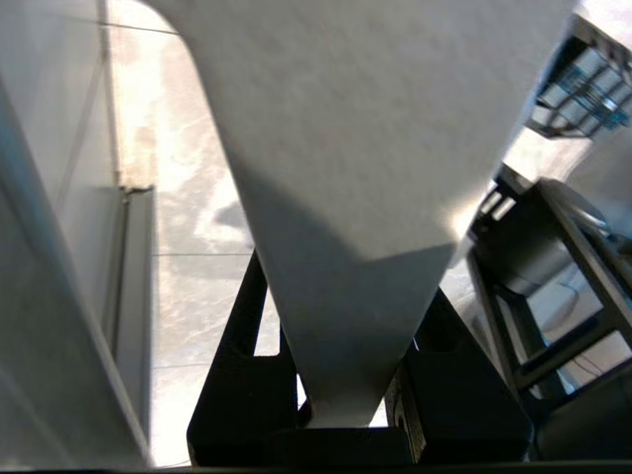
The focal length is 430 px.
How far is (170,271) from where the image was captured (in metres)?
1.229

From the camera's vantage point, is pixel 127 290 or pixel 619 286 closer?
pixel 619 286

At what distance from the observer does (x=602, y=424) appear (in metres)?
0.403

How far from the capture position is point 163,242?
3.765 ft

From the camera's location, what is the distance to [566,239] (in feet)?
1.828

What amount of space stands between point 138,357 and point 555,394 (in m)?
0.636

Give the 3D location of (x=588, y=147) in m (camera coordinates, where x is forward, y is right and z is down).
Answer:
(1.311, 0.810, -0.268)

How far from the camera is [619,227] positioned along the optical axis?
1.647 metres

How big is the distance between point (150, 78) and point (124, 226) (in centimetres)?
32.0

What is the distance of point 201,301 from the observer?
134.9 centimetres

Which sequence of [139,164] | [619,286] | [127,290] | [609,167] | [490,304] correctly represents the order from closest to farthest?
[619,286]
[490,304]
[127,290]
[139,164]
[609,167]

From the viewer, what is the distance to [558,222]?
1.931 feet

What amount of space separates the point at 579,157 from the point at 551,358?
1086mm

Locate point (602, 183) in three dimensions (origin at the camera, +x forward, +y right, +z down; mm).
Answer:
(1447, 941, -176)

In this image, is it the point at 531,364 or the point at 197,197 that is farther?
the point at 197,197

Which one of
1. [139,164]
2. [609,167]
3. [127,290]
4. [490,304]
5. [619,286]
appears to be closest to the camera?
[619,286]

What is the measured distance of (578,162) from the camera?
4.443ft

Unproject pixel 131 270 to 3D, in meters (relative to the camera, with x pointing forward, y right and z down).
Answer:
(0.859, -0.381, 0.069)

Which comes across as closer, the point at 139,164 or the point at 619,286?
the point at 619,286

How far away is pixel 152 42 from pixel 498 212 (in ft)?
2.332

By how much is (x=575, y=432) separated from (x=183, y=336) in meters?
1.262

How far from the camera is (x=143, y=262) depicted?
880mm

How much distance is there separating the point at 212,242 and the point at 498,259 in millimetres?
768
